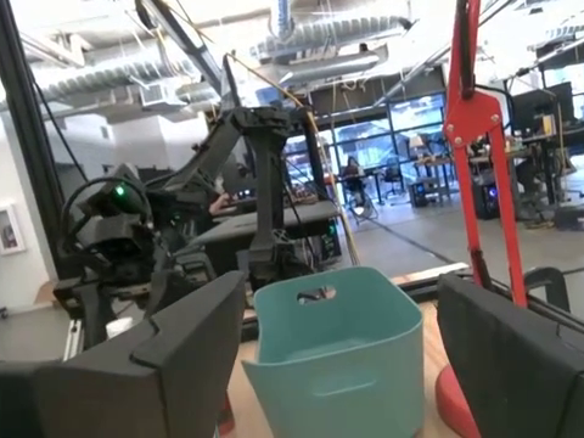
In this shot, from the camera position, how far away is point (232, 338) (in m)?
0.093

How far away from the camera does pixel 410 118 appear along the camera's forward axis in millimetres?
5730

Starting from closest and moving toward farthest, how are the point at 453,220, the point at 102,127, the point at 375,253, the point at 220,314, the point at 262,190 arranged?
the point at 220,314 < the point at 262,190 < the point at 375,253 < the point at 453,220 < the point at 102,127

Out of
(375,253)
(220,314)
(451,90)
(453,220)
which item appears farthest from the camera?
(453,220)

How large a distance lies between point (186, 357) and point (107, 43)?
5.189 m

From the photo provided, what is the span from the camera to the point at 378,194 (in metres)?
5.817

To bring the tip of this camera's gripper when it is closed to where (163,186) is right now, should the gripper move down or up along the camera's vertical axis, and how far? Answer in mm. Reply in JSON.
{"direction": "up", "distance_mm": 64}

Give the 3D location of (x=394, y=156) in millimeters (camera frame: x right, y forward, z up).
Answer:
(1529, 5794, 929)

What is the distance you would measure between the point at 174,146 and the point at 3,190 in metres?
2.181

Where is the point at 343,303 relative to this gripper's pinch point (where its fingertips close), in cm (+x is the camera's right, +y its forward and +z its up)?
(6.1, 46.3, -10.4)

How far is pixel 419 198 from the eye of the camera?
225.63 inches

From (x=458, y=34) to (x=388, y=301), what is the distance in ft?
1.042

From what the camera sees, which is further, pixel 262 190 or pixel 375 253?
pixel 375 253

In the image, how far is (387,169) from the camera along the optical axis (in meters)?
5.782

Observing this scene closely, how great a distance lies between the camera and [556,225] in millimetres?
3845

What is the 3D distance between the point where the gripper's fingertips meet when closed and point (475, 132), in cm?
30.7

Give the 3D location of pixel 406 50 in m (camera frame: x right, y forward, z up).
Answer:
(1.614, 5.446, 2.358)

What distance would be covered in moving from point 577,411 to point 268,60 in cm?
543.8

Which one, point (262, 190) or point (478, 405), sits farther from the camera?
point (262, 190)

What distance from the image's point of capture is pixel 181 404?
68 mm

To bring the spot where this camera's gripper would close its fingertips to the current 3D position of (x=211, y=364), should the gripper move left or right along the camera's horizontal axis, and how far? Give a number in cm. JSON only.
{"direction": "left", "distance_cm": 3.2}

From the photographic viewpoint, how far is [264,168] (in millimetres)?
724

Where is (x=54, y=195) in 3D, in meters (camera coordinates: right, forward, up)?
(-0.405, 0.688, 0.041)

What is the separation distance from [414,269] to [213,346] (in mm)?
3619

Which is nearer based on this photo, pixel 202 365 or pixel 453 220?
pixel 202 365

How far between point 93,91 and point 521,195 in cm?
518.0

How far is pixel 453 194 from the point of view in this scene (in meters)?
5.711
